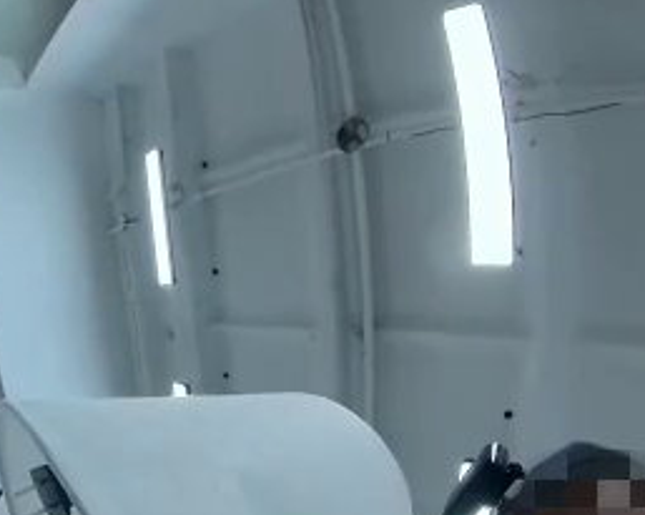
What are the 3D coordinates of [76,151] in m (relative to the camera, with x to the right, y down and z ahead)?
(-2.736, -1.376, 3.865)

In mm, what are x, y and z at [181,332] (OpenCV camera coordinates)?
(-1434, 754, 3685)

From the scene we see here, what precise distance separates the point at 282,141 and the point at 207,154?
909 mm

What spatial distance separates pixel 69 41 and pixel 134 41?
2.058ft

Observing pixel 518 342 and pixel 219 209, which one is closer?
pixel 518 342

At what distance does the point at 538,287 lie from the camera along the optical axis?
233.1 centimetres

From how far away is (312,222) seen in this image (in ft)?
9.93

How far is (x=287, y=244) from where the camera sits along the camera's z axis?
3254mm

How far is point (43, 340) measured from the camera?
3.29 m

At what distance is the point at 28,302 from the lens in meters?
3.22

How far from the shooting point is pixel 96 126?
4.10 metres

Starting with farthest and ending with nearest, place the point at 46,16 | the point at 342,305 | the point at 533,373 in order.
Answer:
the point at 46,16
the point at 342,305
the point at 533,373

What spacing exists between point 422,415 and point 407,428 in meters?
0.16

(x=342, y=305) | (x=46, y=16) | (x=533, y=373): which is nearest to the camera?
(x=533, y=373)

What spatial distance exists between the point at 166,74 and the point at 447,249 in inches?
120.93

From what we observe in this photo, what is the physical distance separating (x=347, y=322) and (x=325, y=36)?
2.16 meters

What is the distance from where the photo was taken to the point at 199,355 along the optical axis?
11.743 feet

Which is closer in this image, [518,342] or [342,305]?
[518,342]

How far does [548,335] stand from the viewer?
7.514 ft

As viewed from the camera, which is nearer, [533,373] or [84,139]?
[533,373]

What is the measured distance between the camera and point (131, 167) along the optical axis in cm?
399.7

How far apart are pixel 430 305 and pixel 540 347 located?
29.85 inches

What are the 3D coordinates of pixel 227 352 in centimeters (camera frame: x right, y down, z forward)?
(-93.5, 94.6, 364.4)
